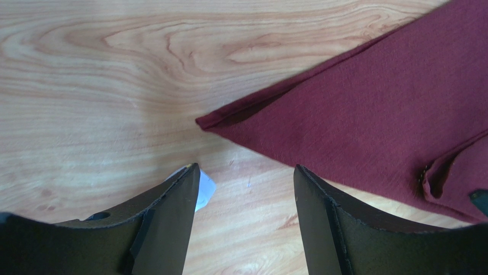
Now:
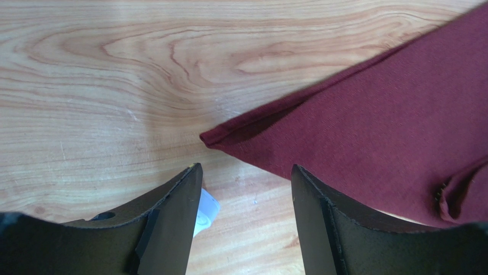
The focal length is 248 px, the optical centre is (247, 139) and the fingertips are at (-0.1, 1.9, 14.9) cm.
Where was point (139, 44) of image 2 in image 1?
[137, 36]
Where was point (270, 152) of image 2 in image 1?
[261, 135]
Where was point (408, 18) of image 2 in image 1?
[386, 11]
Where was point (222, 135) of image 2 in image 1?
[216, 120]
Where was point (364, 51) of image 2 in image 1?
[347, 42]
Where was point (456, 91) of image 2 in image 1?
[435, 79]
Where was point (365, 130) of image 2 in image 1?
[350, 116]
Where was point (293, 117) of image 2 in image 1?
[282, 103]
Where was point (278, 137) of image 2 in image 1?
[268, 121]
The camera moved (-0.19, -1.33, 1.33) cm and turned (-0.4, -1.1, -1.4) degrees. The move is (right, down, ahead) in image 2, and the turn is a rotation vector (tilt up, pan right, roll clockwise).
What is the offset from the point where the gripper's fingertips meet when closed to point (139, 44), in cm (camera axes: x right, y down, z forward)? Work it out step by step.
In image 1: (137, 36)
Lens distortion: small
With the camera's turn undone = (137, 36) rotated by (0.4, 1.1, 1.4) degrees = (145, 32)
Shift in y = 32 − 44 = -12 px
Pixels from centre = 32 − 139 = -107 px
Depth = (focal length × move down − pixels from centre × move ahead) / shift = (248 × (-1.33) − (-107) × 1.33) / (-12) = (-329.84 − (-142.31)) / (-12) = -187.53 / (-12) = 15.6 cm
Right of the camera = (x − centre x) × depth / focal length = (139 − 247) × 15.6 / 248 = -6.8 cm
Down from the camera = (y − centre y) × depth / focal length = (44 − 139) × 15.6 / 248 = -6.0 cm
Offset = (right, down, depth) − fingertips = (-6.8, -6.0, 15.6) − (-0.1, 1.9, 14.9) = (-6.7, -7.9, 0.7) cm
If I closed now, would that point be between the fingertips? no
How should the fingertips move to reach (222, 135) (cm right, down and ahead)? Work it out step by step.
In image 1: (216, 120)
Lens distortion: small
With the camera's turn undone = (216, 120) rotated by (0.4, 1.1, 1.4) degrees = (221, 118)
Shift in y = 118 − 135 = -17 px
Pixels from centre = 118 − 139 = -21 px
Depth = (focal length × move down − pixels from centre × move ahead) / shift = (248 × (-1.33) − (-21) × 1.33) / (-17) = (-329.84 − (-27.93)) / (-17) = -301.91 / (-17) = 17.8 cm
Right of the camera = (x − centre x) × depth / focal length = (222 − 247) × 17.8 / 248 = -1.8 cm
Down from the camera = (y − centre y) × depth / focal length = (135 − 139) × 17.8 / 248 = -0.3 cm
Offset = (right, down, depth) − fingertips = (-1.8, -0.3, 17.8) − (-0.1, 1.9, 14.9) = (-1.7, -2.2, 2.9) cm
If I closed now, would that point be between the fingertips? no
